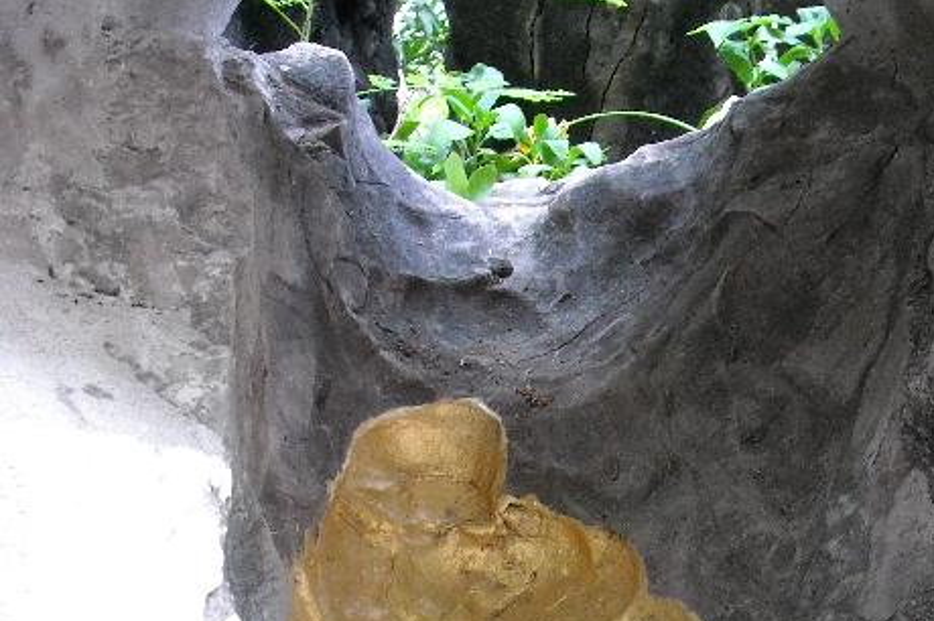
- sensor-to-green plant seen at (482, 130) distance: 1.84m
